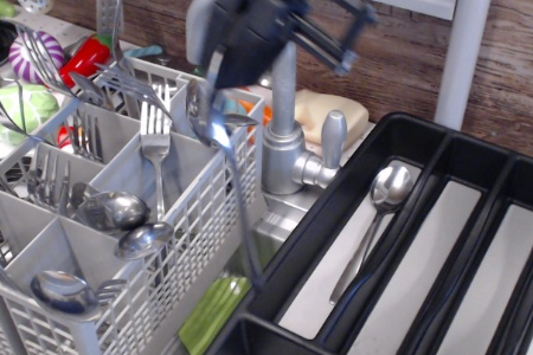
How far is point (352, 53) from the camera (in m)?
0.320
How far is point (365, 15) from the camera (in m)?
0.304
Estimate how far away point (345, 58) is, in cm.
31.6
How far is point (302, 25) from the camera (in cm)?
32.0
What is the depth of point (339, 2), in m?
0.306
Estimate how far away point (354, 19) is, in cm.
30.9
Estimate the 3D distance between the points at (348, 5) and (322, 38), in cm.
1.9
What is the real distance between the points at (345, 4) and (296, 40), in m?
0.029
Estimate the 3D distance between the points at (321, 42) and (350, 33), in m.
0.013
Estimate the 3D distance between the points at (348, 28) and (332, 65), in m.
0.017
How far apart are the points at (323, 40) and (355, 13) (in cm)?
1.9
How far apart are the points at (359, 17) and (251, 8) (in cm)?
5.4
